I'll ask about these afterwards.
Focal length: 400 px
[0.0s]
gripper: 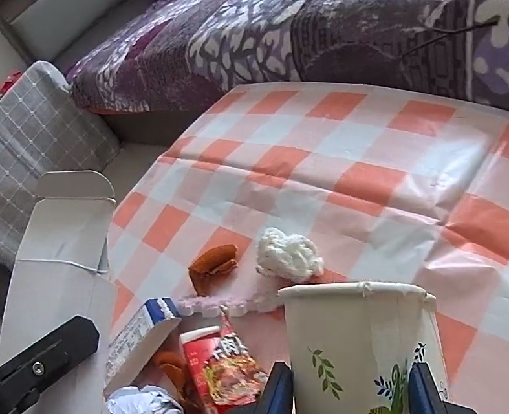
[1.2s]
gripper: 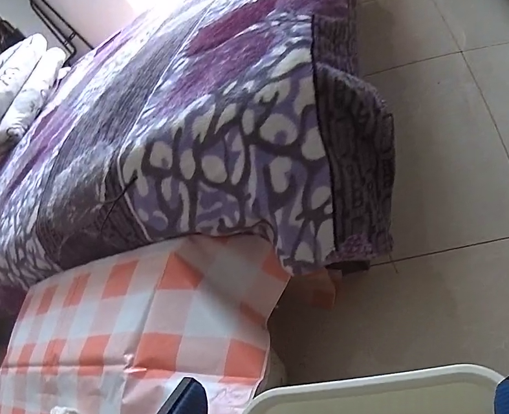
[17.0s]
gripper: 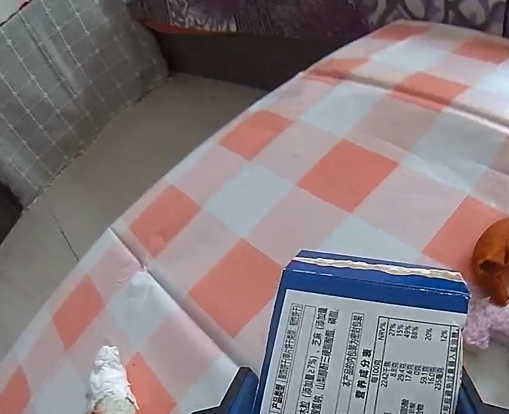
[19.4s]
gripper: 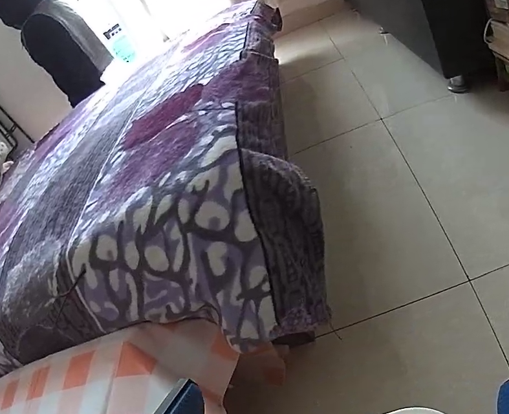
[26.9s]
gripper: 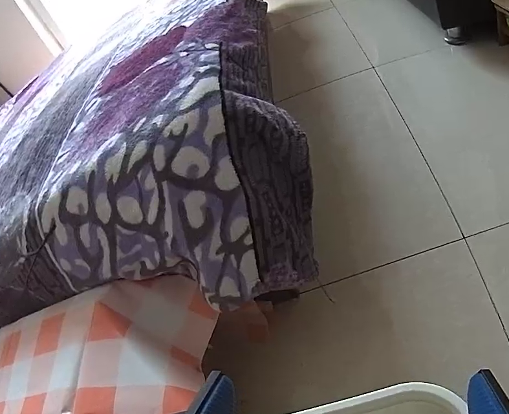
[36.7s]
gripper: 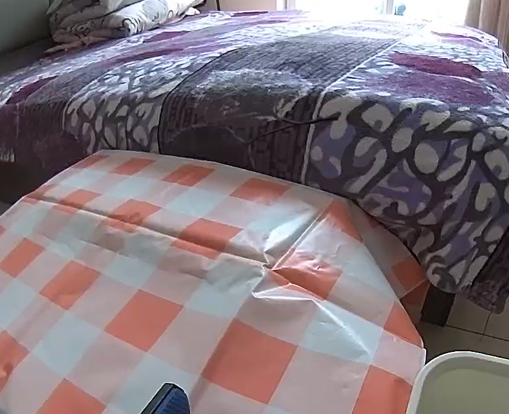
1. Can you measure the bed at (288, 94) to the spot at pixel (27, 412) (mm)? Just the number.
485
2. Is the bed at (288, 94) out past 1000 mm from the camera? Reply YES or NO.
NO.
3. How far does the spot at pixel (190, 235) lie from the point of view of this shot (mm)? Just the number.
410
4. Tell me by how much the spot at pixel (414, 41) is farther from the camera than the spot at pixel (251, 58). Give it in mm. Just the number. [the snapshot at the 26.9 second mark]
401
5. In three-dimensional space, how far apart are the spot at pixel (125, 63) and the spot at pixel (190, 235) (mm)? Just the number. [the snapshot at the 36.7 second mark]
667
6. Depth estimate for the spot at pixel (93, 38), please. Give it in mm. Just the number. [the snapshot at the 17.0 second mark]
1109
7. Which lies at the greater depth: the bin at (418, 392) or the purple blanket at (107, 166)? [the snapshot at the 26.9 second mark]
purple blanket
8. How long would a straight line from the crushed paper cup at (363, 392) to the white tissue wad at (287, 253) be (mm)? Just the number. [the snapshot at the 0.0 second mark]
201
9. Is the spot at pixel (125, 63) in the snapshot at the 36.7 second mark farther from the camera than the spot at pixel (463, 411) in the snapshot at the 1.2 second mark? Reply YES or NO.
YES.
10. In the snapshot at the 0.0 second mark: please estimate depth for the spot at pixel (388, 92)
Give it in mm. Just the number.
439
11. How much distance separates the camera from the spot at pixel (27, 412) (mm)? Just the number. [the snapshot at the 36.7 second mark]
259
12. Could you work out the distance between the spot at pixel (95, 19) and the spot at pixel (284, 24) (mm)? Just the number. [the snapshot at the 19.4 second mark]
1219
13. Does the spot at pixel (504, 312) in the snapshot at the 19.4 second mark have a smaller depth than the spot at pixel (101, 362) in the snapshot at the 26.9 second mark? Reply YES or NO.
NO.
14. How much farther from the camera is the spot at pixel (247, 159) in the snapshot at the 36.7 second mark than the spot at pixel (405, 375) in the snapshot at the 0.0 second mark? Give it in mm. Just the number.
459
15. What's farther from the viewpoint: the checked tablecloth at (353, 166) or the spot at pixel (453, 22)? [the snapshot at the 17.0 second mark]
spot at pixel (453, 22)
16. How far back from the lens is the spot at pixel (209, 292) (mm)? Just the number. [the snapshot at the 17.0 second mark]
269
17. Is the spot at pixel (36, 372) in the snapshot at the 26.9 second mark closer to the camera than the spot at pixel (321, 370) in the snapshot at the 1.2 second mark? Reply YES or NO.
YES.
